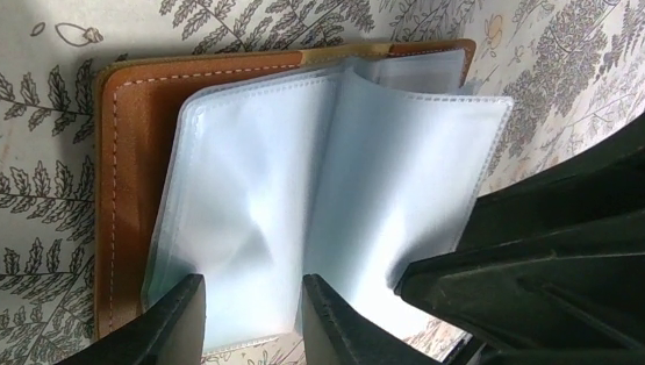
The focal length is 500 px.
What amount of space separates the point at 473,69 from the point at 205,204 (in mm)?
149

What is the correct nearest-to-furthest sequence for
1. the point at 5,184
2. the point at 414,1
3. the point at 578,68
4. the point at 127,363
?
the point at 127,363 < the point at 5,184 < the point at 414,1 < the point at 578,68

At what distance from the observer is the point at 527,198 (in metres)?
0.178

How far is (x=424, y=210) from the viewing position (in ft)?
0.514

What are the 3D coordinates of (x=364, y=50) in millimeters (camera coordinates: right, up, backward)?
(13, 42, -164)

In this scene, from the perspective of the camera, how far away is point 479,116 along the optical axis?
0.148 m

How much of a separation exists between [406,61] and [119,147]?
102 mm

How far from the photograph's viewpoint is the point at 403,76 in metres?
0.172

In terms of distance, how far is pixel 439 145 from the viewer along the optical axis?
14.5 cm

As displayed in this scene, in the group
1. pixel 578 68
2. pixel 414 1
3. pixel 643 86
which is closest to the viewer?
pixel 414 1

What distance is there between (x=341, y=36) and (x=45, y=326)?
11.7cm

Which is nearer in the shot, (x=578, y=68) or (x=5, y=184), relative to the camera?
(x=5, y=184)

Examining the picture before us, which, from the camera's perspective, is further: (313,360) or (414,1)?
(414,1)

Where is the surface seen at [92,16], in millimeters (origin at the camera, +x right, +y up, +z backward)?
(-46, 33, -97)

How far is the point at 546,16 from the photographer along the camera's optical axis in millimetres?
264

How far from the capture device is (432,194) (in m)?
0.154

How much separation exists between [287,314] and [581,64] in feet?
0.859

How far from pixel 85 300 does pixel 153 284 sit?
18 mm

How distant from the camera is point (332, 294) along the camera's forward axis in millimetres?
121

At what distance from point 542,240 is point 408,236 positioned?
3.8 cm

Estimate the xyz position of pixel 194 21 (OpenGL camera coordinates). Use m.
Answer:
(-0.030, 0.037, -0.116)

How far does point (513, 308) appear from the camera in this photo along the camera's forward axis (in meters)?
0.161

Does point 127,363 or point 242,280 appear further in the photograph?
point 242,280
